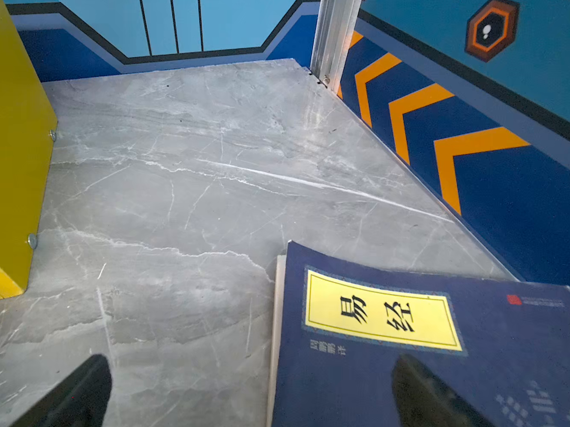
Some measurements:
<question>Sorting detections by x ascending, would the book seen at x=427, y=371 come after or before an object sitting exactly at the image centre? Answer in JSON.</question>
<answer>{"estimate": "after"}</answer>
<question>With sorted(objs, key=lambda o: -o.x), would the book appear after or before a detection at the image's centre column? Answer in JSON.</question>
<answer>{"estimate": "before"}</answer>
